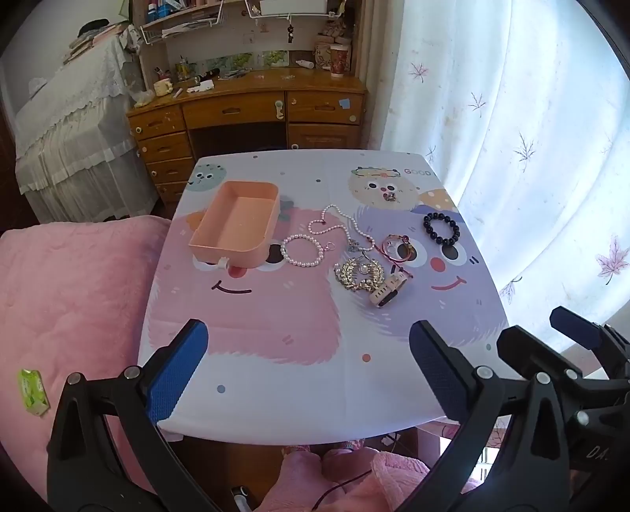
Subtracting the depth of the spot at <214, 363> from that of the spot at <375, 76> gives 479 mm.
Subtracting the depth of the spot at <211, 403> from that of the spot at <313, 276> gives 132 mm.
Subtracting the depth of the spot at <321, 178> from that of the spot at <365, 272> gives -157 mm.
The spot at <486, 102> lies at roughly 345 mm from the camera.
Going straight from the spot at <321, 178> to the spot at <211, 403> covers 518 mm.
